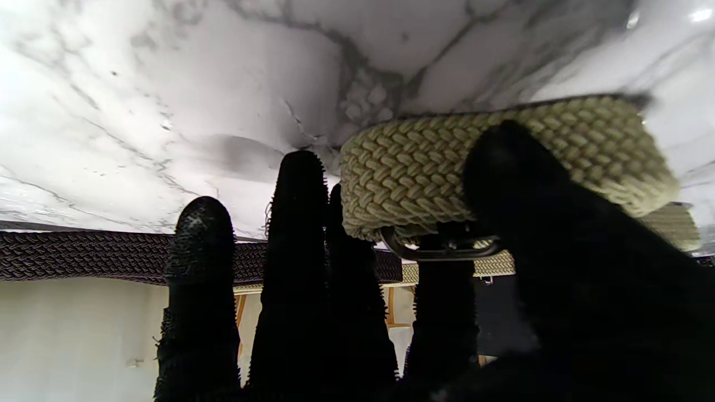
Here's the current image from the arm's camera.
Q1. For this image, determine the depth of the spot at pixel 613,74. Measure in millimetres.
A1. 83

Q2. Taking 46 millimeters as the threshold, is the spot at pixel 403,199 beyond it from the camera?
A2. Yes.

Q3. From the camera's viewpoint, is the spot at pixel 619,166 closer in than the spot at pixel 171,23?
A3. No.

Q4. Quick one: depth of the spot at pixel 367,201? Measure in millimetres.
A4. 93

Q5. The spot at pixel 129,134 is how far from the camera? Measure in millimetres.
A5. 98

